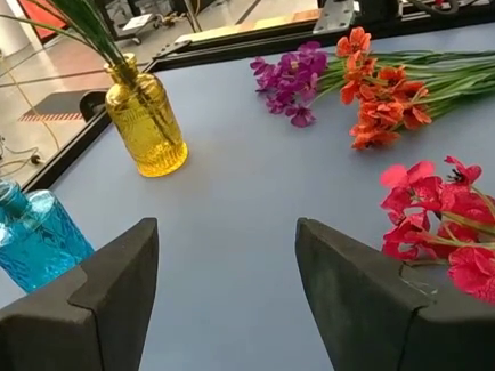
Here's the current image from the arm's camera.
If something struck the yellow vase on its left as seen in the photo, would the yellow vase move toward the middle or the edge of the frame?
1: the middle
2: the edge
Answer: 1
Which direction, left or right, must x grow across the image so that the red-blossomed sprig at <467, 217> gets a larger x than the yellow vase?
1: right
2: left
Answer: 1
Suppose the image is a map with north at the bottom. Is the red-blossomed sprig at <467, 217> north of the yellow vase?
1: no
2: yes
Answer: 2
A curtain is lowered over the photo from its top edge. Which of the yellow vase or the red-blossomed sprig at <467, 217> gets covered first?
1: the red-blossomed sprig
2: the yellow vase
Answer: 2
